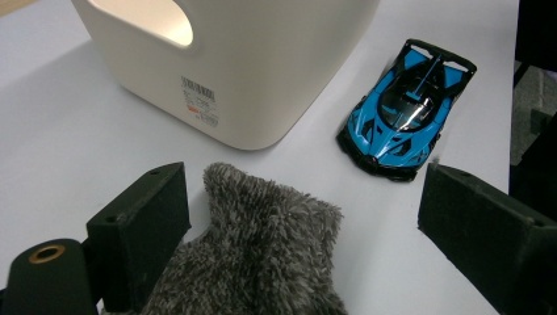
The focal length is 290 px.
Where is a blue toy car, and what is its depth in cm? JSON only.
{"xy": [389, 134], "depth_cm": 21.8}
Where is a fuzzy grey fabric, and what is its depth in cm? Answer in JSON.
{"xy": [252, 269], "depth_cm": 12.9}
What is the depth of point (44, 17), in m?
0.305
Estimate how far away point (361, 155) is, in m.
0.215
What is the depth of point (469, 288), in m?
0.178
